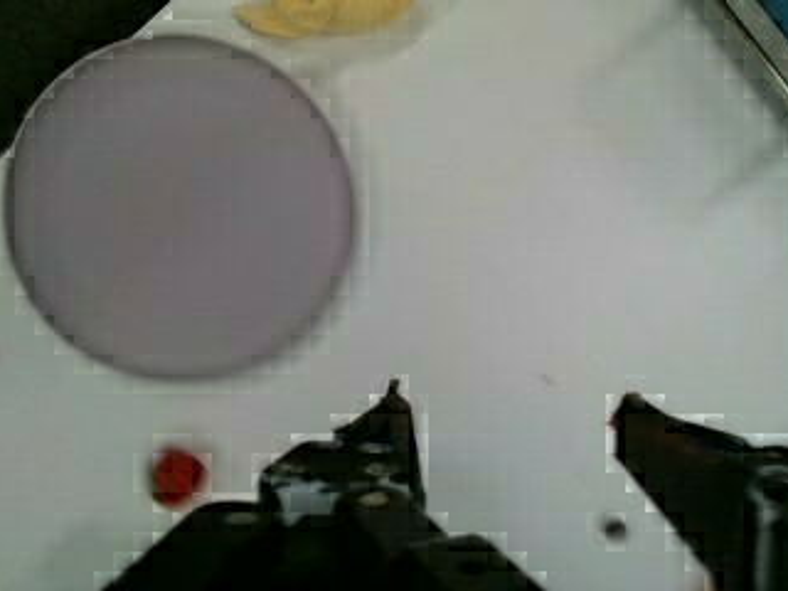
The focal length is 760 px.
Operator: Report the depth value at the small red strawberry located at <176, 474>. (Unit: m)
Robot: around 0.56 meters
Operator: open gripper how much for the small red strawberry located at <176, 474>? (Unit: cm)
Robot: around 4 centimeters
